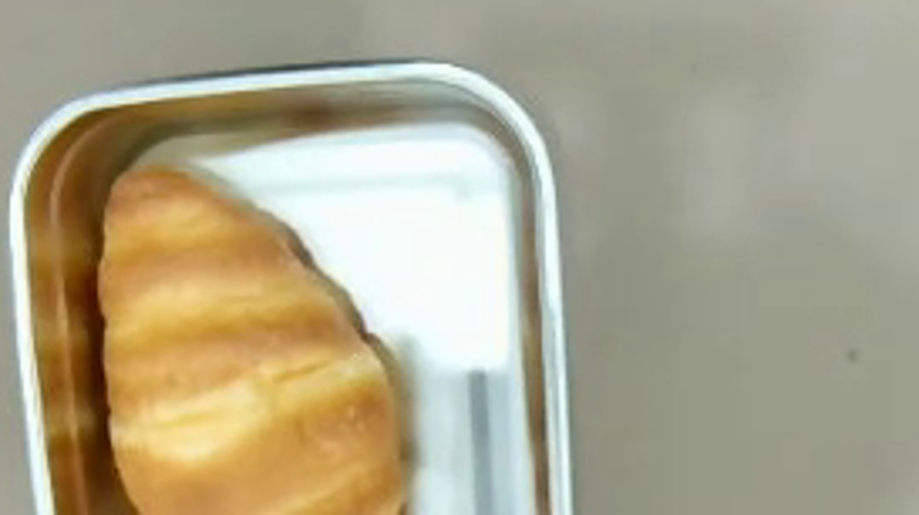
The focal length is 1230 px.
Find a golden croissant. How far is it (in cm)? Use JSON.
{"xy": [254, 419], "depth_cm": 27.7}
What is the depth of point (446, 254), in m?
0.315
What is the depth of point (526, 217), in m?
0.311
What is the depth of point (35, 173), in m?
0.262
